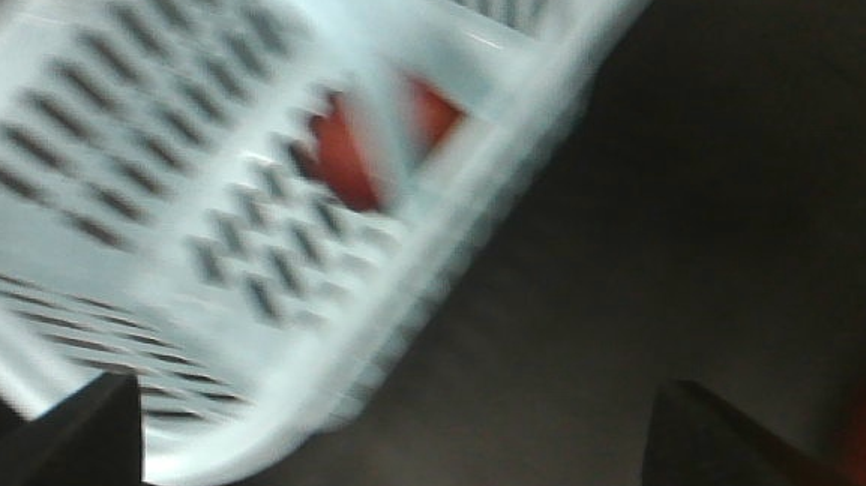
Operator: How far ahead, along the approach direction, is the basket near (523,134) from the gripper fingers?
Robot: 14.4 cm
Operator: Lateral offset, tool tip to the basket near (523,134)?
Robot: 4.2 cm to the right
Operator: Please report the up or down distance, in the wrist camera image, between the gripper's pointing line and the basket near (523,134).
Robot: 1.6 cm up
